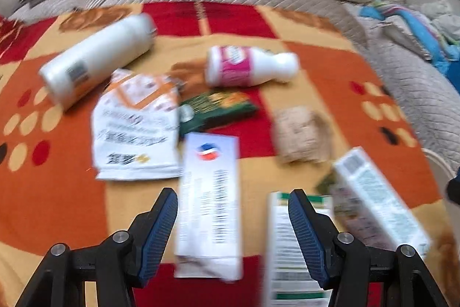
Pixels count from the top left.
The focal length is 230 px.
The white snack bag at x=136, y=112 vs the green cracker packet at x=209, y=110: smaller in real life is the green cracker packet.
From the camera's view, relative to the green cracker packet, the white flask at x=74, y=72 is on the left.
In image terms, the vertical direction the pink-labelled white bottle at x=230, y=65 must move to reach the white snack bag at x=136, y=112 is down.
In the photo, the pink-labelled white bottle appears, relative to the white flask, more to the right.
Measured against the pink-labelled white bottle, the white snack bag at x=136, y=112 falls to the left in the image.
